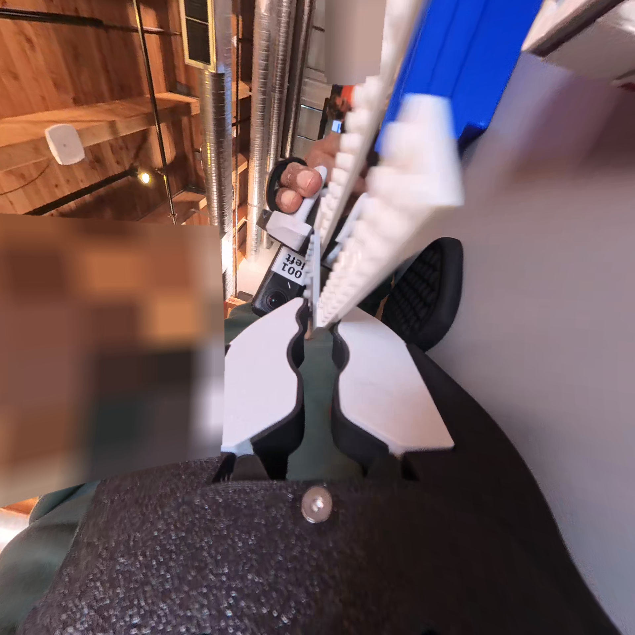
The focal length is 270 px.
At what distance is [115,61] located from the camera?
8.732 ft

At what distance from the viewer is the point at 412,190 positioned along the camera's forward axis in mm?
55

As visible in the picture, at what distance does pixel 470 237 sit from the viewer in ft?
0.836

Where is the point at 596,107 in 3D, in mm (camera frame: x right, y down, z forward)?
(162, -122, 155)

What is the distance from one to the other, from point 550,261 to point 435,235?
20.2 centimetres

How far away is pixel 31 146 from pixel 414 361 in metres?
2.951

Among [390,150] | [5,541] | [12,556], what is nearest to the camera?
[390,150]

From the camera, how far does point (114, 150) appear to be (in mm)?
2933

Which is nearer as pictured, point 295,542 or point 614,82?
point 295,542

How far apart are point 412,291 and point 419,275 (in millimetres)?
19

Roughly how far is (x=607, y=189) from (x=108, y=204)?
13.297 ft

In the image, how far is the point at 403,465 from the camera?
0.064m

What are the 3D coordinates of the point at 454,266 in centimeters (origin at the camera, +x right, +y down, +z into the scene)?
(12.8, -4.7, 24.8)

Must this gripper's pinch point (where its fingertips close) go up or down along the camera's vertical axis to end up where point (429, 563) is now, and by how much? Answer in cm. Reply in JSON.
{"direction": "down", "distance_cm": 4.8}

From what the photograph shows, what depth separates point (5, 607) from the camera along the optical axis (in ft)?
0.675

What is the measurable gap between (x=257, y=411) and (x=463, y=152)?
40.6 cm

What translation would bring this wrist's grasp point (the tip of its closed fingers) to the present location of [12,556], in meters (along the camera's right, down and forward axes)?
(-0.270, 0.220, 0.092)

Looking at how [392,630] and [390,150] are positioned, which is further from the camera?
[390,150]

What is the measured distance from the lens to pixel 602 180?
0.138 m

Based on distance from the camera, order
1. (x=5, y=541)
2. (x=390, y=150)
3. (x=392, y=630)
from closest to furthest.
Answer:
(x=392, y=630)
(x=390, y=150)
(x=5, y=541)

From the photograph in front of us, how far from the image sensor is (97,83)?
2562mm

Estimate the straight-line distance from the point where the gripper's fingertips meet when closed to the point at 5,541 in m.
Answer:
2.966

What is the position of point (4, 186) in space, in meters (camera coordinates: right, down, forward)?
(-2.420, -1.015, 2.062)

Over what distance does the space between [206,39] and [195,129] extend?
1.548 metres

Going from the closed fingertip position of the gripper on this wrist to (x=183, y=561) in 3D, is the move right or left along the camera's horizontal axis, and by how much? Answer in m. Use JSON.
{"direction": "left", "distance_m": 0.021}

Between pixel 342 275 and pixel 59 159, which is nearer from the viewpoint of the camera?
pixel 342 275

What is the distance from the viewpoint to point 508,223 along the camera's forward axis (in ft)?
0.668
